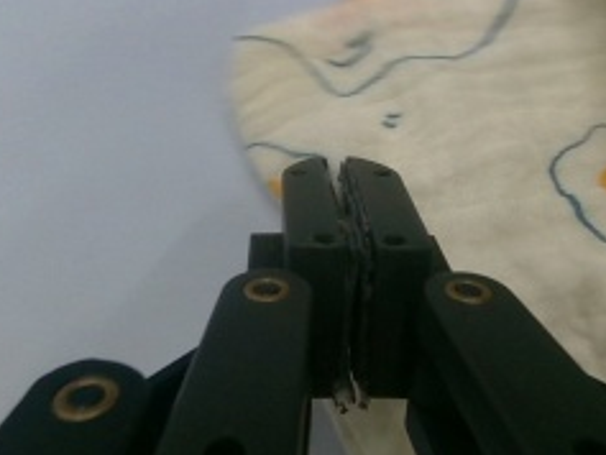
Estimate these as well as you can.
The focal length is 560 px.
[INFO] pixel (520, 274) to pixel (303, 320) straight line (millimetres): 74
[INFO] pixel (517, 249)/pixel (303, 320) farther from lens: pixel (517, 249)
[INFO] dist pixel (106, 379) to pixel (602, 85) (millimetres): 151
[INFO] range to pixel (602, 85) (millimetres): 154
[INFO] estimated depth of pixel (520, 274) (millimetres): 126
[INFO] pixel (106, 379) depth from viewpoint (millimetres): 62
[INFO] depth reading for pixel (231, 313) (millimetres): 71
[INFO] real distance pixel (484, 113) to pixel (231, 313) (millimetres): 103
